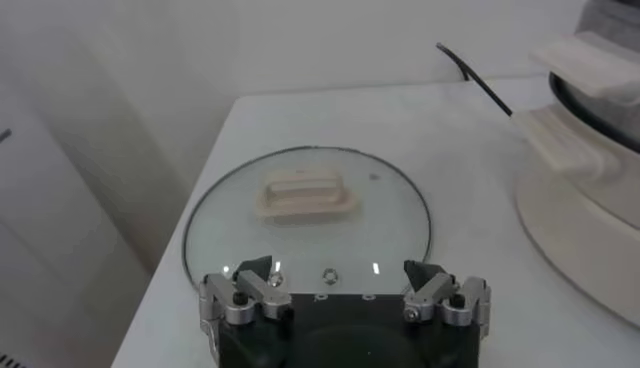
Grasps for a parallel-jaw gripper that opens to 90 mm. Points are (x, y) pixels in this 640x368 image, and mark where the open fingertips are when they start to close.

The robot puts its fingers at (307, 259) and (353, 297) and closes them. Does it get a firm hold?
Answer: Yes

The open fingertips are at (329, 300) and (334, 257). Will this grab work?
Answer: Yes

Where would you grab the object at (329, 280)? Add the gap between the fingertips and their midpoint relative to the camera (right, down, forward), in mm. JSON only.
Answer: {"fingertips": [[297, 278], [363, 279]], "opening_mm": 63, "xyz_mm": [8, 88, 311]}

